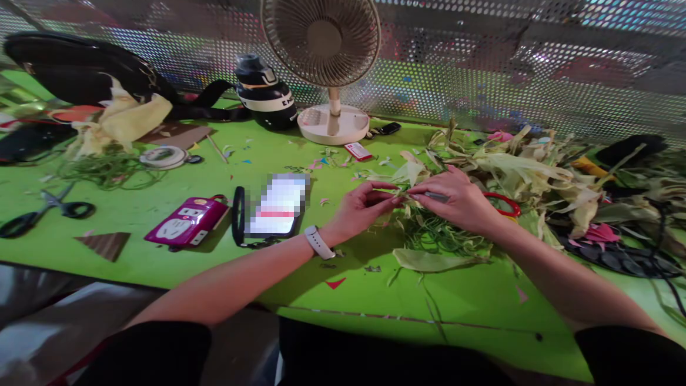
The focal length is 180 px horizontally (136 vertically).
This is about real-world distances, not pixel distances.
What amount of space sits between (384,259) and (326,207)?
0.526 ft

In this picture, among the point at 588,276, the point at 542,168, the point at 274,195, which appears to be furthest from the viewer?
the point at 274,195

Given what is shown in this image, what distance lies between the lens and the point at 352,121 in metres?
0.472

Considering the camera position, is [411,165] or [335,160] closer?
[411,165]

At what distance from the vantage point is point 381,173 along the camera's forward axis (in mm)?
409

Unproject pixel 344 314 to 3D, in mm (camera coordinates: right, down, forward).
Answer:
(4, 219, 265)

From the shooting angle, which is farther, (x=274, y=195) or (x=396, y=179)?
(x=274, y=195)

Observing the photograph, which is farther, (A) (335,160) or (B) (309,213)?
(A) (335,160)

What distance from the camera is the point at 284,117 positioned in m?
0.469

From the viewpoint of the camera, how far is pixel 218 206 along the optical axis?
36.2cm

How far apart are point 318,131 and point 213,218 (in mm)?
325

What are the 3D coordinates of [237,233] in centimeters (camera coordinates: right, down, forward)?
(-17.4, 8.9, 34.5)

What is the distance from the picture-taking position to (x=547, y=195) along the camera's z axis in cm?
35.2

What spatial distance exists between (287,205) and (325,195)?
0.351 ft

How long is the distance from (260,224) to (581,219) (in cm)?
59.8

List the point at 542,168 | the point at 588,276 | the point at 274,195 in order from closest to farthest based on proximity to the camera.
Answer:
the point at 588,276 → the point at 542,168 → the point at 274,195

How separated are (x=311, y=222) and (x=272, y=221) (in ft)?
0.223

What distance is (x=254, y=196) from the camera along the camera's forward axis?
411 millimetres

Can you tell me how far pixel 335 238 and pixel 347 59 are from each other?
41.0 cm

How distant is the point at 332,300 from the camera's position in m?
0.276

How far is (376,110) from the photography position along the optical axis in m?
0.531

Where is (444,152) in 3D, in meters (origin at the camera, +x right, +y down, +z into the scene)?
(0.263, -0.138, 0.436)

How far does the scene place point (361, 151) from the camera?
1.431ft
